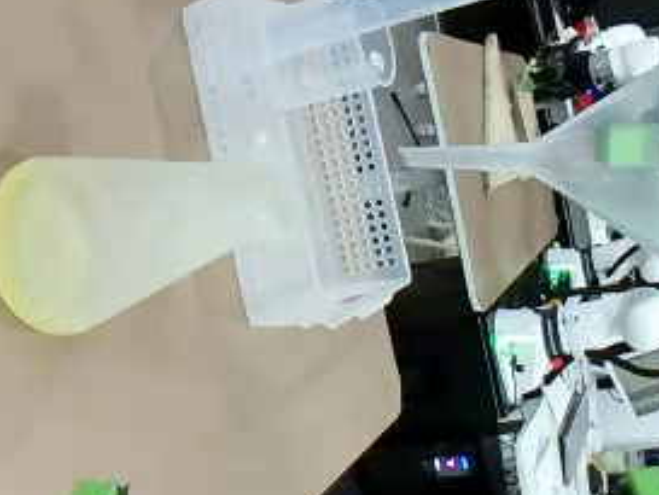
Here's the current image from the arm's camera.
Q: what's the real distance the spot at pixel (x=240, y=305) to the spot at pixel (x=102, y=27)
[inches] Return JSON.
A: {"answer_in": 9.6}
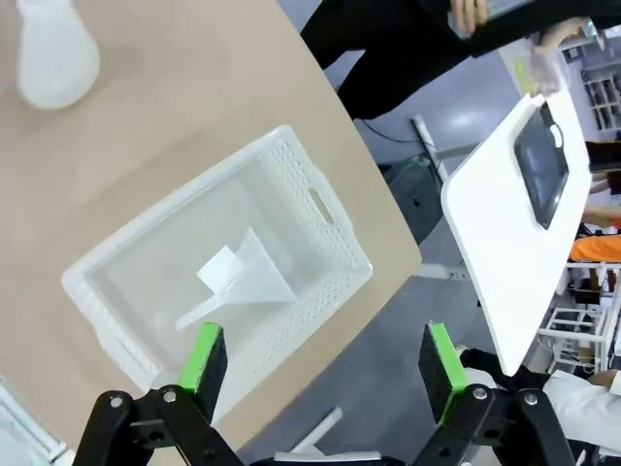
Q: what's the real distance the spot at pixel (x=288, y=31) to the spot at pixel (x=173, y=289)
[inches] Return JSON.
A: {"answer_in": 15.8}
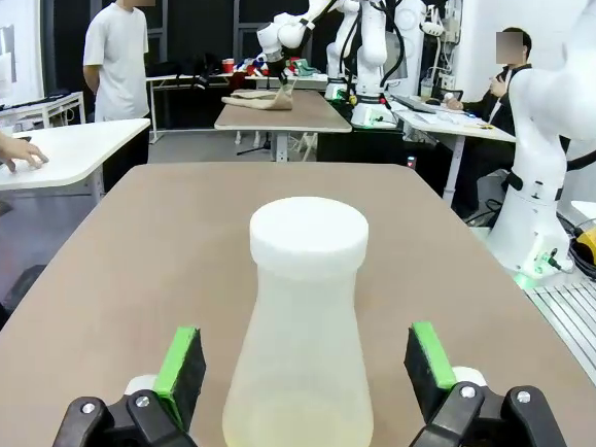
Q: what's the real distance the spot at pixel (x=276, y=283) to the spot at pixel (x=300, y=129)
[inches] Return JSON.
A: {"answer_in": 57.7}
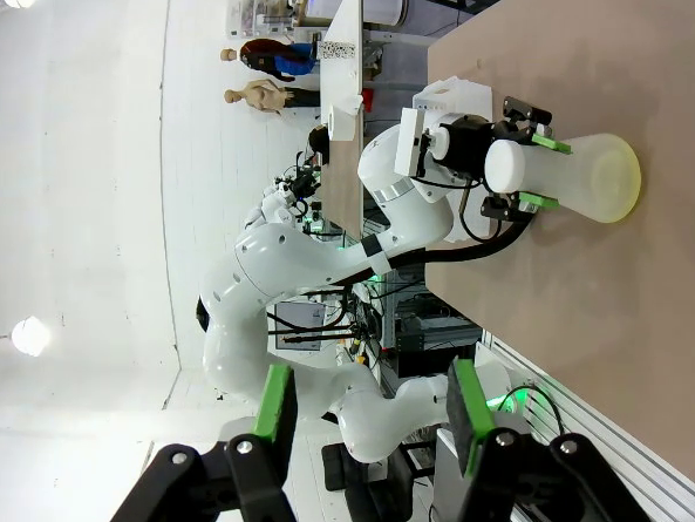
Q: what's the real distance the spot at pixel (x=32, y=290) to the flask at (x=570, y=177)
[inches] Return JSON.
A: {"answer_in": 202.4}
